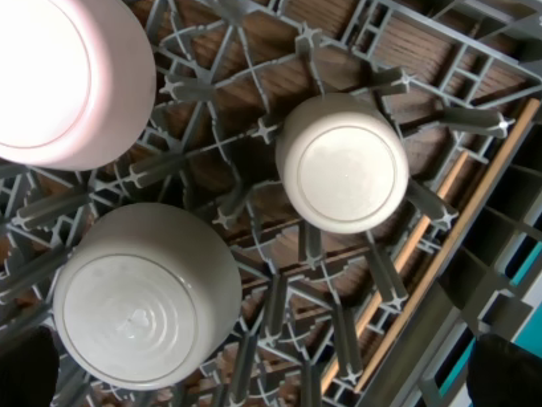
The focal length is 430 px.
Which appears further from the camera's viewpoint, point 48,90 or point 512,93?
point 512,93

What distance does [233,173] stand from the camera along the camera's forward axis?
0.303 m

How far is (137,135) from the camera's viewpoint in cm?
26.3

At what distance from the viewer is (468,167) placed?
0.976ft

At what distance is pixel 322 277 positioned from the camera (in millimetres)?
317

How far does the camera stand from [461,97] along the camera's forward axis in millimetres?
289

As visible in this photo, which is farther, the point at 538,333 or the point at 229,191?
the point at 538,333

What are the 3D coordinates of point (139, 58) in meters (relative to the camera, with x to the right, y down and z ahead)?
(-0.076, -0.084, 0.247)

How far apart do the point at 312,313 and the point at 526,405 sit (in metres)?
0.254

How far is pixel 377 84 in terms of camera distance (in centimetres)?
27.4

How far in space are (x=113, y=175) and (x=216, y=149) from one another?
7.9 centimetres

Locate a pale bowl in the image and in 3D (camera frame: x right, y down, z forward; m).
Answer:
(147, 296), at (-0.069, 0.052, 0.241)

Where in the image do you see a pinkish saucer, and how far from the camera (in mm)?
[39,66], 218 mm

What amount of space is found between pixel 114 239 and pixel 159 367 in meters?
0.080

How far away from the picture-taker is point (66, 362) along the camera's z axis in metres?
0.345

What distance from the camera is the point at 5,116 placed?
0.225 meters

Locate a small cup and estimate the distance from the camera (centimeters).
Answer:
(343, 165), 19.5 centimeters

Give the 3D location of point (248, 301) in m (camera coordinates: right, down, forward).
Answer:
(-0.017, 0.075, 0.329)

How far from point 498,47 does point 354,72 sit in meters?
0.094
